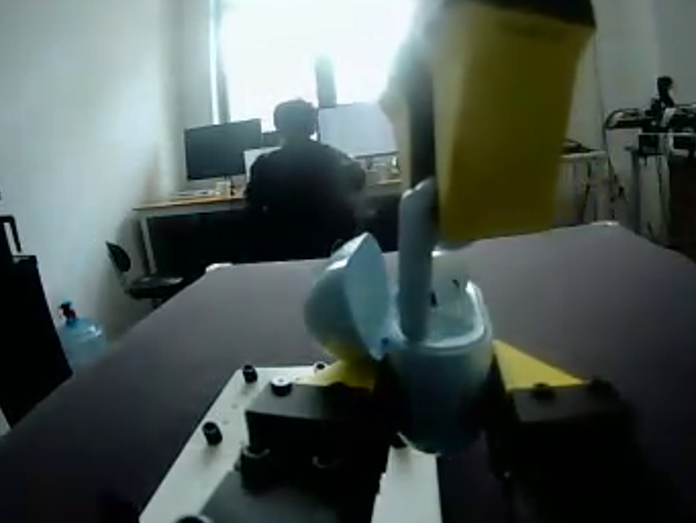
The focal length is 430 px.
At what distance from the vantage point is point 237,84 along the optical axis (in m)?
2.681

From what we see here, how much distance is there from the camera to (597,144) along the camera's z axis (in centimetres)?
244.9

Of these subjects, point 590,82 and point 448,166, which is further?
point 590,82

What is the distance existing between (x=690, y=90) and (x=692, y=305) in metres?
2.554

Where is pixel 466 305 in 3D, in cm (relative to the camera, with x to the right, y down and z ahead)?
(2.9, 1.1, 10.5)

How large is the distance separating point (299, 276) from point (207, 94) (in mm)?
2541

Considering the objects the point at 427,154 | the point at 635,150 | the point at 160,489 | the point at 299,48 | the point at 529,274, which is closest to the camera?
the point at 427,154

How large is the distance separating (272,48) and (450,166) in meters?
2.898

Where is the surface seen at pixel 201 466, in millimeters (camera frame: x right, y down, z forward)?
(-95, 128, 234)

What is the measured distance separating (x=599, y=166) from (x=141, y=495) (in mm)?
2728

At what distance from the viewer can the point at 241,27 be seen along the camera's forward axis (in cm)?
256.0

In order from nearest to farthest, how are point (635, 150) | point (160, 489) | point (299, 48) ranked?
1. point (160, 489)
2. point (635, 150)
3. point (299, 48)

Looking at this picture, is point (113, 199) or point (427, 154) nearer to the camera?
point (427, 154)

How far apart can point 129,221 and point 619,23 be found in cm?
328.5

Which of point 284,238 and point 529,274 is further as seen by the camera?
point 284,238

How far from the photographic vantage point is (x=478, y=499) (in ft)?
0.615

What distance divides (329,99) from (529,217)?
2.699 m

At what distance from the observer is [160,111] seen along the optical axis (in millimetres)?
2513

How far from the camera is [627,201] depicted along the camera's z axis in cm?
223.9

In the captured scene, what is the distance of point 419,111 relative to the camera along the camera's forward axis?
8.8cm

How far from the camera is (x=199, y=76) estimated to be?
267.3 cm

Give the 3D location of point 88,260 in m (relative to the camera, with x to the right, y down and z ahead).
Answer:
(-1.356, 0.060, 1.946)

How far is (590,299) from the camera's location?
1.222 ft
